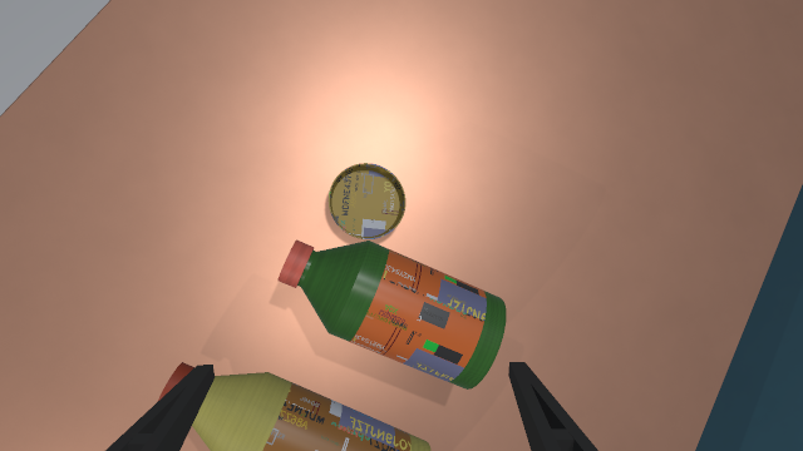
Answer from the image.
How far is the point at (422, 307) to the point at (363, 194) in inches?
4.4 inches
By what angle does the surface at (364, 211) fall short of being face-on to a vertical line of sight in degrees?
0°
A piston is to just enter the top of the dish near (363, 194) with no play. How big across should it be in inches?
2.2 inches
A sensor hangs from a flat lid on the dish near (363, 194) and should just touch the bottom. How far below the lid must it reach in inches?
0.4 inches
